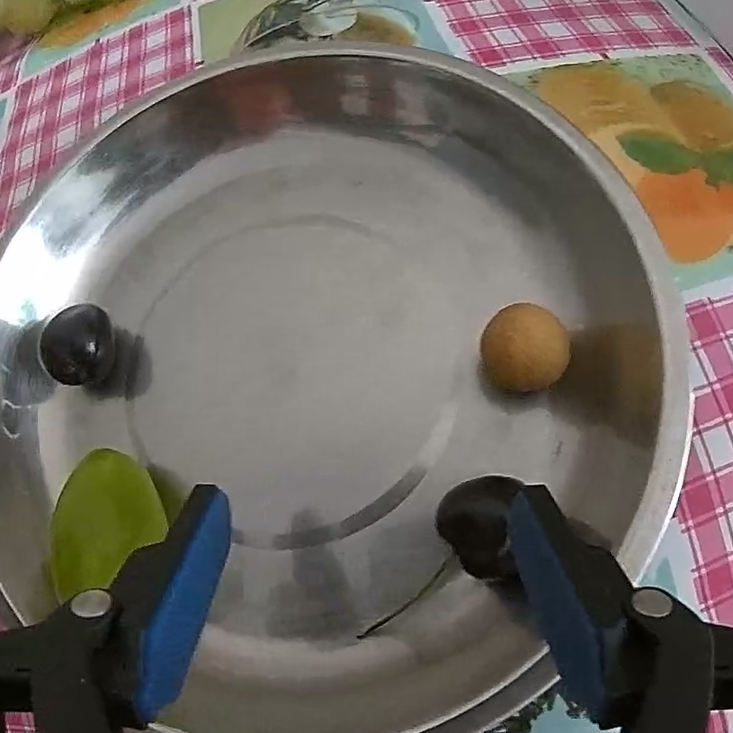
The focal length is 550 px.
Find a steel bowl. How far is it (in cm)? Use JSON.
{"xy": [301, 232], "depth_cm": 19.1}
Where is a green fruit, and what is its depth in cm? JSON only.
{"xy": [106, 516], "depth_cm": 13.4}
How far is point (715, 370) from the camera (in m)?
0.15
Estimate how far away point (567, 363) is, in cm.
14.7
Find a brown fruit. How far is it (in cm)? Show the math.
Position in the image: (526, 342)
Opposite edges: (480, 348), (570, 348)
Span in pixels = 570 - 480 = 90 px
Actual span ~ 2.5 cm
Distance = focal length * actual span / span in pixels = 550 * 2.5 / 90 = 15.3 cm
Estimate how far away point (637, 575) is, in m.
0.11
